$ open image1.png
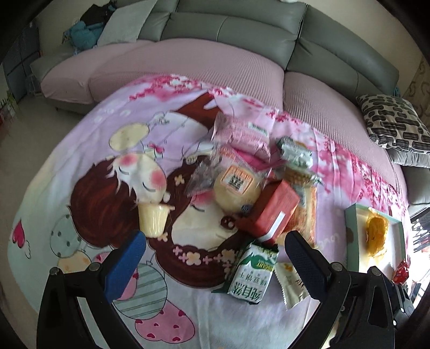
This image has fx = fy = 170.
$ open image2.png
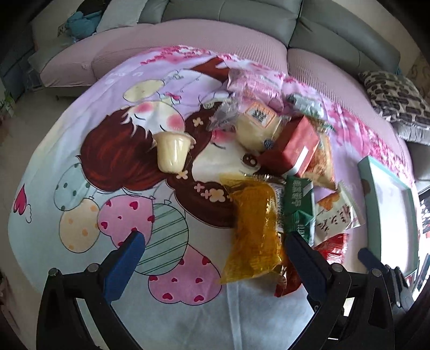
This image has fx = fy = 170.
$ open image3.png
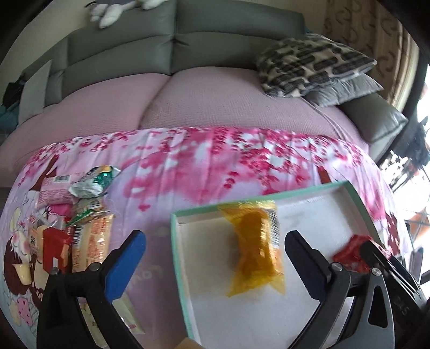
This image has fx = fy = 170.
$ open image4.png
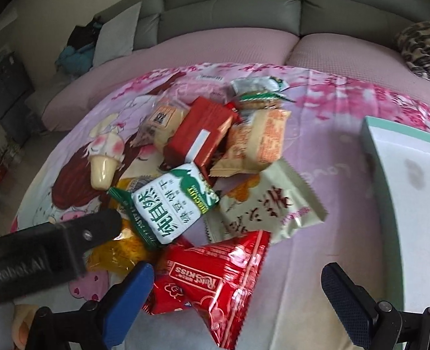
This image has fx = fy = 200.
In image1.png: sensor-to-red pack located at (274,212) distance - 171 mm
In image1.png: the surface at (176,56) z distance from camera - 461 mm
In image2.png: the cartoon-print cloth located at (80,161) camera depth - 157 mm
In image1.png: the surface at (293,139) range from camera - 299 mm
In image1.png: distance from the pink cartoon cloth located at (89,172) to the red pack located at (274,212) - 256 mm
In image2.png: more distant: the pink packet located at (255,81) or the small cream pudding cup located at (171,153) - the pink packet
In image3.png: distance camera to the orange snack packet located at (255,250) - 141 mm
